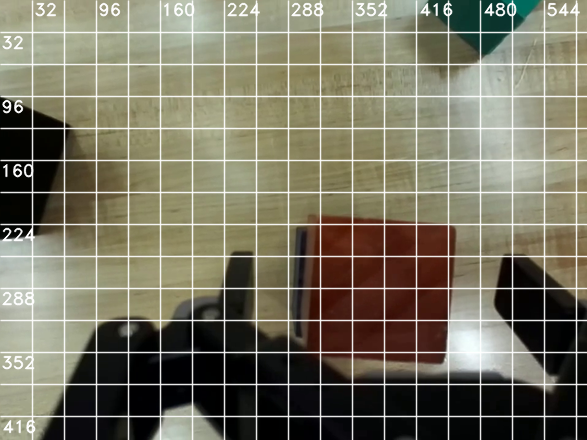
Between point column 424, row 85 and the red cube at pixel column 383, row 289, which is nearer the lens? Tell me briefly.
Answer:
Going with the red cube at pixel column 383, row 289.
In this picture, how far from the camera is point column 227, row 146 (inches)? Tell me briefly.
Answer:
Maybe 10.1 inches.
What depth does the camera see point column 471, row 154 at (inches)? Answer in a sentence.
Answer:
That's 10.2 inches.
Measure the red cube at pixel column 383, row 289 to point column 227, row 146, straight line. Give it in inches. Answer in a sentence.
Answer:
It comes to 5.4 inches.
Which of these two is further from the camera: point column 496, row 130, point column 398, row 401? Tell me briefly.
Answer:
Point column 496, row 130, by depth.
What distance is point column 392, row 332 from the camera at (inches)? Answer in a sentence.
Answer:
I'd estimate 6.3 inches.
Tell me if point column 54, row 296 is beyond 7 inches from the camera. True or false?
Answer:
True.
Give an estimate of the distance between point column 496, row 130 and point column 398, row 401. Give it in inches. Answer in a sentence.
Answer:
It's about 8.5 inches.
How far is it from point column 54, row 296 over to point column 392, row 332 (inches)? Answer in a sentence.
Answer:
It's about 7.8 inches.
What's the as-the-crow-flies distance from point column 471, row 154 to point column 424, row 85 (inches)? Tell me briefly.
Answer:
Around 1.9 inches, point to point.
